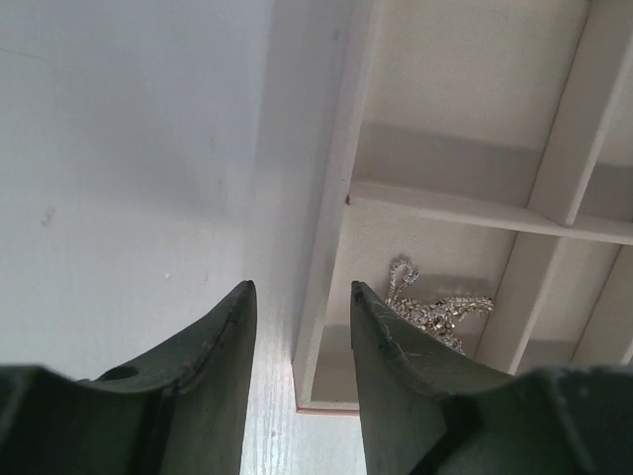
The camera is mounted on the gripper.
how far away is the surface at (565, 228) from the camera in this shot
(Unit: cm) Answer: approx. 15.0 cm
Distance of the surface at (396, 83) from the lens? (Unit: cm) Answer: approx. 14.9 cm
I want to know how far the surface at (369, 148) is from the camera. (Unit: cm) Answer: approx. 15.7 cm
